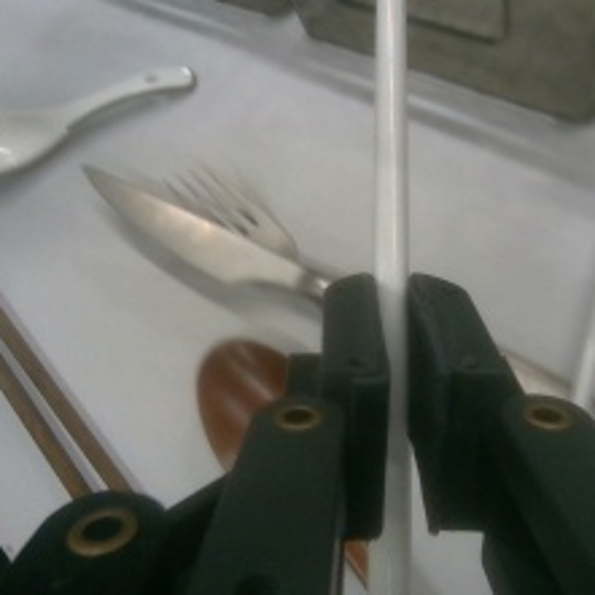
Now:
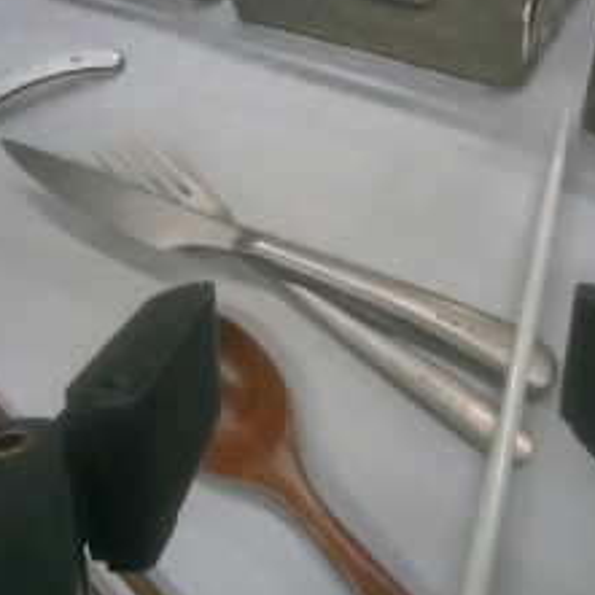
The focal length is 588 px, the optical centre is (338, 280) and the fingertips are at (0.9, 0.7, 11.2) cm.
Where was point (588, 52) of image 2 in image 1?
out of view
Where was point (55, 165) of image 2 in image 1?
[132, 193]
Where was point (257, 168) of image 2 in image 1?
[321, 198]
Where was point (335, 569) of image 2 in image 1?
out of view
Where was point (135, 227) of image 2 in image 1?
[205, 260]
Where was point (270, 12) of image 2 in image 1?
[338, 31]
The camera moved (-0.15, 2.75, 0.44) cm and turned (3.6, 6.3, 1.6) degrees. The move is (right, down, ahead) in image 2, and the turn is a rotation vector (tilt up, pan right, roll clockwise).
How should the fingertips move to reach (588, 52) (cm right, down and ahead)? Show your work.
Same point in image 1: out of view, so can't triangulate
Estimated depth ≈ 23.5 cm
Right of the camera = (x − centre x) × depth ÷ focal length = (588 − 338) × 23.5 ÷ 588 = 10.0 cm
Down from the camera = (y − centre y) × depth ÷ focal length = (52 − 280) × 23.5 ÷ 588 = -9.1 cm
Offset = (right, down, depth) − fingertips = (10.0, -9.1, 23.5) − (0.9, 0.7, 11.2) = (9.1, -9.8, 12.3) cm
Between the fingers? no
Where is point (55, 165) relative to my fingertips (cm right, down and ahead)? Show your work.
Same point in image 1: (132, 193)
Lens distortion: small
Corrected for the turn = (132, 193) rotated by (-3.6, -6.3, -1.6) degrees = (56, 234)
Parallax in y = 234 − 165 = 69 px
Pixels from centre = 234 − 280 = -46 px
Depth = (focal length × move down − pixels from centre × move ahead) ÷ parallax = (588 × 2.75 − (-46) × 0.44) ÷ 69 = (1617 − (-20.24)) ÷ 69 = 1637.24 ÷ 69 = 23.7 cm
Right of the camera ≈ -11.6 cm
Down from the camera ≈ -4.7 cm
Offset = (right, down, depth) − fingertips = (-11.6, -4.7, 23.7) − (0.9, 0.7, 11.2) = (-12.5, -5.4, 12.5) cm
Between the fingers? no
